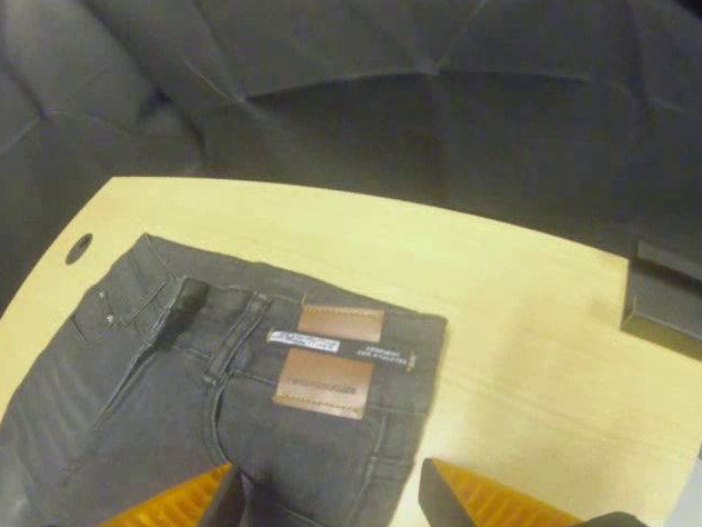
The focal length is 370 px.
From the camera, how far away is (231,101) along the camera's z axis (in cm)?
58.8

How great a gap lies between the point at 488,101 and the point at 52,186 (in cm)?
76.8

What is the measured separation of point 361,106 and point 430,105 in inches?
4.11

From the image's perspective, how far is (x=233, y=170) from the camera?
2.539ft

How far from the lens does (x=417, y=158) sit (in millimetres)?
567

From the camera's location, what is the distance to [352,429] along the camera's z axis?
0.507 feet

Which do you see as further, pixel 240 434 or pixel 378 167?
pixel 378 167

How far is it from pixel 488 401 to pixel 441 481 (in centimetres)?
5.9

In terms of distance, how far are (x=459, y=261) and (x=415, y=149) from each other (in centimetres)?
39.4

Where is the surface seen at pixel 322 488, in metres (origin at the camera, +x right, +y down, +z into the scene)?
(-0.011, 0.114, 0.136)

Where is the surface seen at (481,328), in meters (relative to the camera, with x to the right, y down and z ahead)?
(0.069, 0.035, 0.183)

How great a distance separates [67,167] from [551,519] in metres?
0.859

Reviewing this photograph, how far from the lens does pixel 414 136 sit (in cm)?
53.2

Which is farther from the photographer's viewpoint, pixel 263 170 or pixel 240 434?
pixel 263 170

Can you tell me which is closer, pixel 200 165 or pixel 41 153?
pixel 41 153

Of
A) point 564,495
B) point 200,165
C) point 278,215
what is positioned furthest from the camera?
point 200,165

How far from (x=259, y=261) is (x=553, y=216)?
47.5 centimetres

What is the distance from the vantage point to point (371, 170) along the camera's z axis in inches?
24.69

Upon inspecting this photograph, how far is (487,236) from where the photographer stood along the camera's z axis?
0.230 meters

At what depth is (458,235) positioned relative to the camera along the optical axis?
9.25 inches

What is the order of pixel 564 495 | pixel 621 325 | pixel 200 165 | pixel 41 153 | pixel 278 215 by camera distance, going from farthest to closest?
pixel 200 165
pixel 41 153
pixel 278 215
pixel 621 325
pixel 564 495

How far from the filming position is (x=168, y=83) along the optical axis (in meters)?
0.591

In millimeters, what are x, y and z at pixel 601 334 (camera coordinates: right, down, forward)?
(137, 33, 162)
